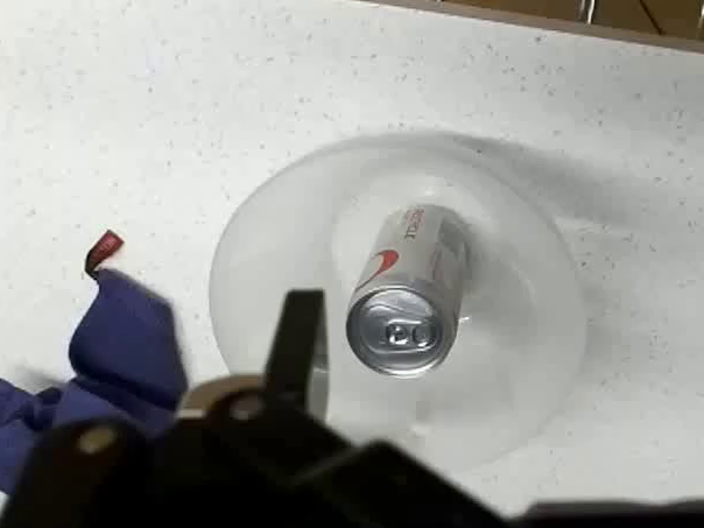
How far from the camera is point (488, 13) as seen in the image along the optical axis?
0.467 m

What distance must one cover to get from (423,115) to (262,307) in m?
0.142

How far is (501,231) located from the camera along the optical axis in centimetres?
49.9

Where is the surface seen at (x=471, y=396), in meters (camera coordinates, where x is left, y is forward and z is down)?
(-0.073, 0.522, 0.081)

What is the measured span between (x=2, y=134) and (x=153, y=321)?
0.148 m

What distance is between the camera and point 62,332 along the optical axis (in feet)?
1.964

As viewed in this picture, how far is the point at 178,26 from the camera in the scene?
0.489 metres

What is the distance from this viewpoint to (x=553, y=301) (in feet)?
1.634

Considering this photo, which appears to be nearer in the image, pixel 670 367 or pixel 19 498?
pixel 19 498

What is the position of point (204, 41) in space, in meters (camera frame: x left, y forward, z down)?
(0.084, 0.490, -0.127)

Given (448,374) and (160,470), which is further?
(448,374)

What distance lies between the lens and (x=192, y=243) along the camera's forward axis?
54.7 cm

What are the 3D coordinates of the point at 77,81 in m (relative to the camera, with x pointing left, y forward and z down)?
(0.163, 0.515, -0.109)

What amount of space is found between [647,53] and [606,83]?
1.01 inches

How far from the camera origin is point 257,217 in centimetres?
43.6

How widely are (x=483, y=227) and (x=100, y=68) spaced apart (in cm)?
24.5

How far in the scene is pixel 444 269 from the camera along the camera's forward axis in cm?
45.1

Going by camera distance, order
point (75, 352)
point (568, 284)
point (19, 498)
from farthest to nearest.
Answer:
1. point (75, 352)
2. point (568, 284)
3. point (19, 498)

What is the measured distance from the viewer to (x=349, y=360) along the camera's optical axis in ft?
1.802

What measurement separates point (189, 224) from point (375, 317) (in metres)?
0.167

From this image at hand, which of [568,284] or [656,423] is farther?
[656,423]

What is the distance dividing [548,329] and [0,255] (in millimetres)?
361

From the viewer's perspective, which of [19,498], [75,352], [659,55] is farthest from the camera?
[75,352]
